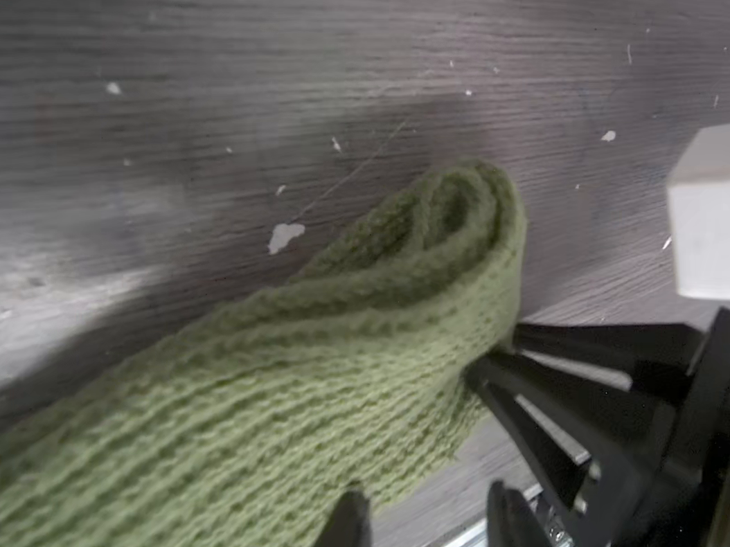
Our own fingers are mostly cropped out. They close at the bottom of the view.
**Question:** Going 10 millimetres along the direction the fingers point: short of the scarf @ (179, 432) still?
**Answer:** Yes.

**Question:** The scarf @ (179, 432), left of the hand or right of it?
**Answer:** Left.

